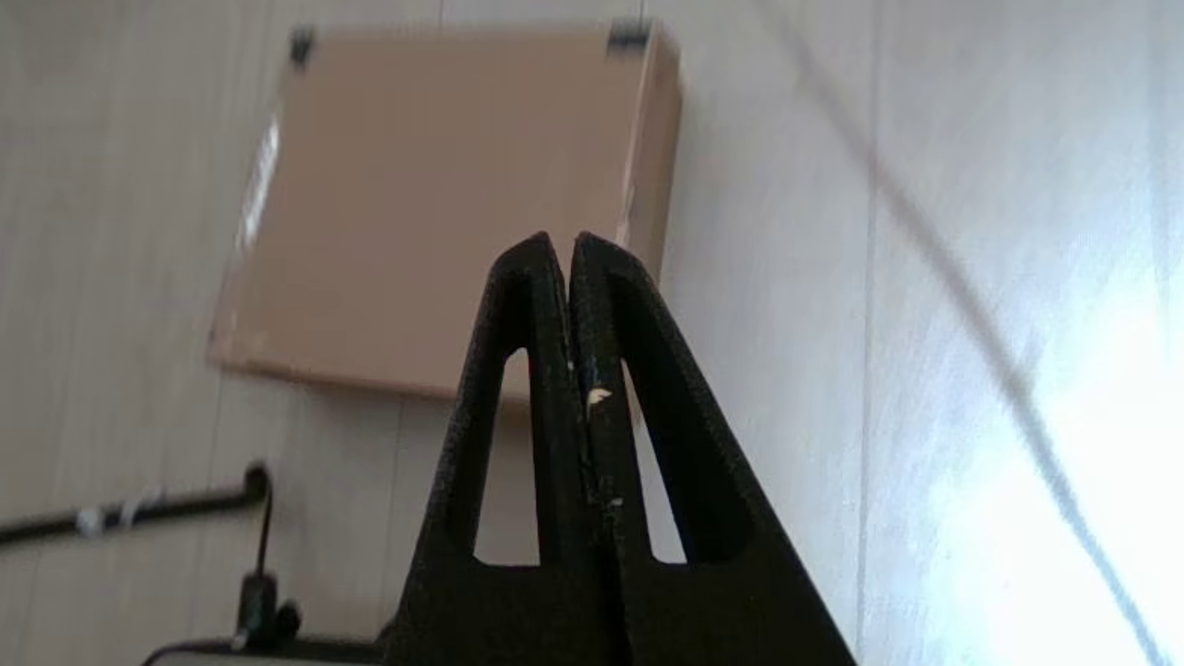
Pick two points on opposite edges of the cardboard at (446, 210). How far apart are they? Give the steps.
True size ≈ 30.7 cm
Edge pixels: (424, 394), (469, 30)
Apparent size = √((469 − 424)² + (394 − 30)²) = 367 px
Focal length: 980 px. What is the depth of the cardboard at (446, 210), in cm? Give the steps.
Distance from the camera = focal length × true size / apparent size = 980 × 30.7 / 367 = 82.0 cm
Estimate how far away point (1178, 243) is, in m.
0.720
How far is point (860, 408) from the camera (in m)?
0.782
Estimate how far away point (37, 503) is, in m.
1.060
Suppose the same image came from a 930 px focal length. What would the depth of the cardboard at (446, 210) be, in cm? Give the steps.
Distance from the camera = focal length × true size / apparent size = 930 × 30.7 / 367 = 77.8 cm
